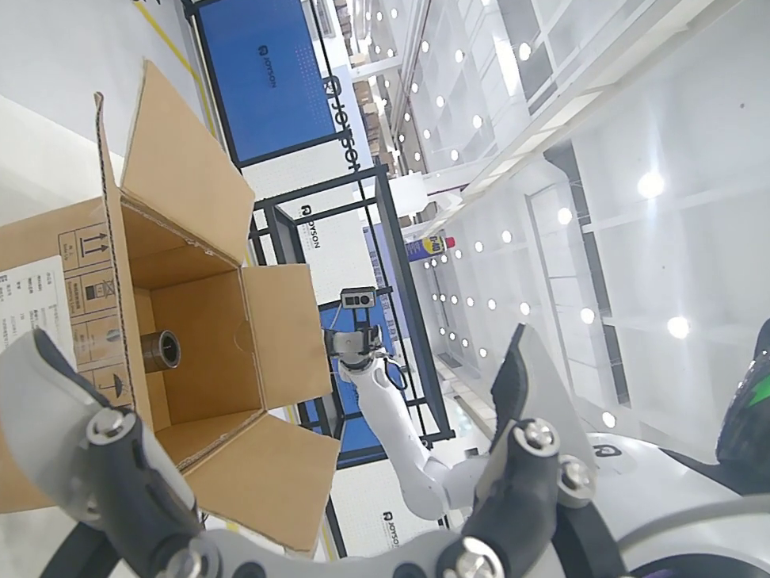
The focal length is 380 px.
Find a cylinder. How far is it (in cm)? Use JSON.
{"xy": [158, 350], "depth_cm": 47.0}
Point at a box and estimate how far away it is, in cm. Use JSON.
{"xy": [50, 300], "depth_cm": 29.9}
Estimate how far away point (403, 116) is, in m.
5.769
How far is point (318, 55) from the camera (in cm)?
334.7
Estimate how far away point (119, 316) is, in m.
0.285
